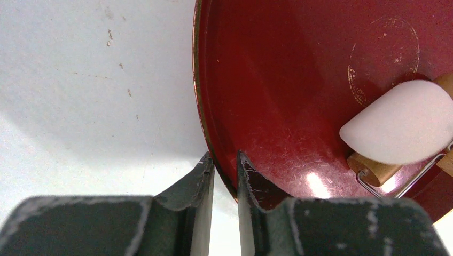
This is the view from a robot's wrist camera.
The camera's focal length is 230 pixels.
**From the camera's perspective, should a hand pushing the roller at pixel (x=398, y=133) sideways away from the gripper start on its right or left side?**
Left

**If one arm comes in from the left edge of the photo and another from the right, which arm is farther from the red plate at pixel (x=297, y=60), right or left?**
Left

